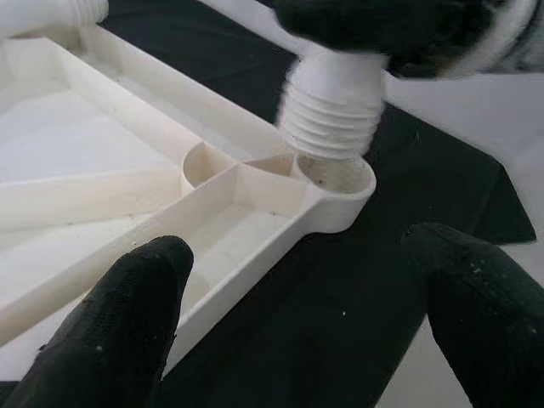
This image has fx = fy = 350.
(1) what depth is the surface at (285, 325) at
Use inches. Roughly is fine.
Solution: I'd say 8 in.
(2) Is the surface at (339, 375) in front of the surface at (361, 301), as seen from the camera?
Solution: Yes.
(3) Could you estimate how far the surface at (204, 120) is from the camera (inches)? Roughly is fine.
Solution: It's about 13 in away.
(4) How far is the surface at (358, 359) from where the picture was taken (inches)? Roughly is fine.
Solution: Maybe 8 in.
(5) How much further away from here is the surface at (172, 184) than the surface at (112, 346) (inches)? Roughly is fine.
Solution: The surface at (172, 184) sits 7 in further back.
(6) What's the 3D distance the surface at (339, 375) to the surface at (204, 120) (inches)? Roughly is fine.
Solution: About 10 in apart.
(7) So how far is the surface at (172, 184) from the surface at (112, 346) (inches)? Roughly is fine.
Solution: About 8 in, straight-line.
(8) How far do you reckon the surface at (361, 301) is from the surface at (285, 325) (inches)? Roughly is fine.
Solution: I'd say 2 in.
